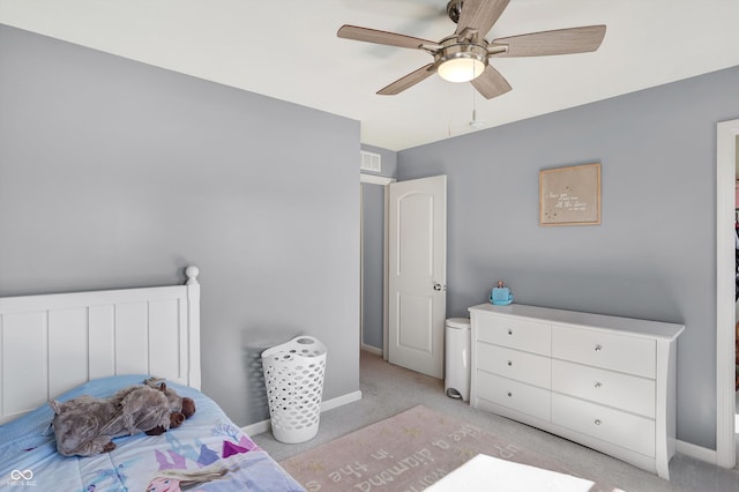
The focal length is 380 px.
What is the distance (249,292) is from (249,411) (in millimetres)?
872

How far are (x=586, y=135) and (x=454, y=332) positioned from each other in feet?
6.46

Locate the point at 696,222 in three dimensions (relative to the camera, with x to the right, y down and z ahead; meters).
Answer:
(2.16, -0.16, 2.52)

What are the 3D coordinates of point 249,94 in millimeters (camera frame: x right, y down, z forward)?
(-867, -1102, 2771)

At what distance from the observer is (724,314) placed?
2.39m

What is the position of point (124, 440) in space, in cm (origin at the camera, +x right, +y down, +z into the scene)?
(-104, 82, 162)

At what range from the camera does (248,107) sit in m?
2.77

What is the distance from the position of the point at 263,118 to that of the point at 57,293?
1697 millimetres

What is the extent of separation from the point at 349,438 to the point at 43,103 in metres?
2.75

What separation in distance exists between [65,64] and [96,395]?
178cm

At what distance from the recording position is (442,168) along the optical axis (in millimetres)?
4059

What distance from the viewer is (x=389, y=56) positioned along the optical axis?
221 cm

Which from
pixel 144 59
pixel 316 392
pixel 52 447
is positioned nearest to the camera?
pixel 52 447

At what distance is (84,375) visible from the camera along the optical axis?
2064 mm

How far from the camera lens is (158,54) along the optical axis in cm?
224

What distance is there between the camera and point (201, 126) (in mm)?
2559

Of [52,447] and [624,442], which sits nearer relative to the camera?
[52,447]

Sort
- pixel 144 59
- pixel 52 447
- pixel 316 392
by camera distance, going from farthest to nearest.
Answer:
pixel 316 392, pixel 144 59, pixel 52 447

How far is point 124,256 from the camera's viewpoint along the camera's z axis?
2.27 m

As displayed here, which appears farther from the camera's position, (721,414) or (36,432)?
(721,414)

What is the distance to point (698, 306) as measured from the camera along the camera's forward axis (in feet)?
8.23

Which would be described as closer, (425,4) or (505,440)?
(425,4)

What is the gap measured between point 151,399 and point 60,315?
76 cm
